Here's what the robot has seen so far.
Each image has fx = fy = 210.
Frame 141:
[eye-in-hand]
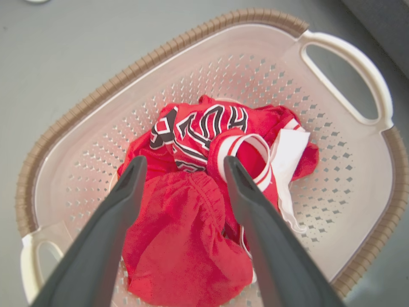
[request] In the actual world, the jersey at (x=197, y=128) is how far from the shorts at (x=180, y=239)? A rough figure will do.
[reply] roughly 10 centimetres
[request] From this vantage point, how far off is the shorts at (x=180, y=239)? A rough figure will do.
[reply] roughly 17 centimetres
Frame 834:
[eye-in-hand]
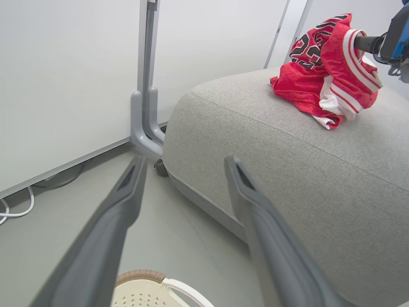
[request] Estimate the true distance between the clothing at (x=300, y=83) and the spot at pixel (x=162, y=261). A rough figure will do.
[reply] roughly 48 centimetres
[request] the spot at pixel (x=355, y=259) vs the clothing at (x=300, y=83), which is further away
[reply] the clothing at (x=300, y=83)
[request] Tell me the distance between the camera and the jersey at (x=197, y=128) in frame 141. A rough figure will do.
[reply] roughly 21 centimetres
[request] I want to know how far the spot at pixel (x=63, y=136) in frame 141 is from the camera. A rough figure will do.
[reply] roughly 16 centimetres
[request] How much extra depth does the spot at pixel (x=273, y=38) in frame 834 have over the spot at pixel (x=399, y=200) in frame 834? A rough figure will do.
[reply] roughly 107 centimetres
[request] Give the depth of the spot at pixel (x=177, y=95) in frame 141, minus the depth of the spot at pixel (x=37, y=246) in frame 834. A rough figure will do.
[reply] -20 centimetres
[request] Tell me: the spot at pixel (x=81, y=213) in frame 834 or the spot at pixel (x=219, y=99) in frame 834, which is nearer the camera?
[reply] the spot at pixel (x=219, y=99) in frame 834
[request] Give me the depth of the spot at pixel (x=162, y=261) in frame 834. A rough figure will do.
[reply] roughly 48 centimetres
